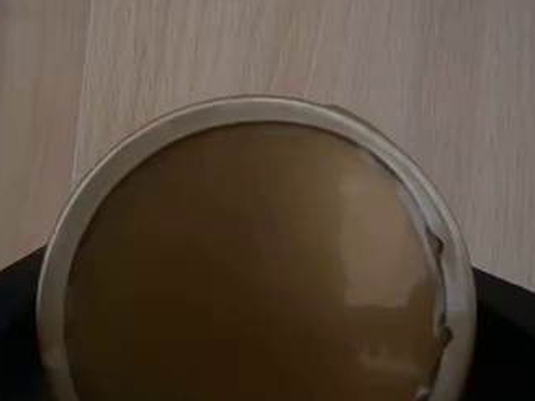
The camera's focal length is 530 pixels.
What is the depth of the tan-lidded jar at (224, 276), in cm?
7.1
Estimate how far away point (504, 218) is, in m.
0.176
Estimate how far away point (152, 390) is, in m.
0.073
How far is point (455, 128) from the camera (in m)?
0.176
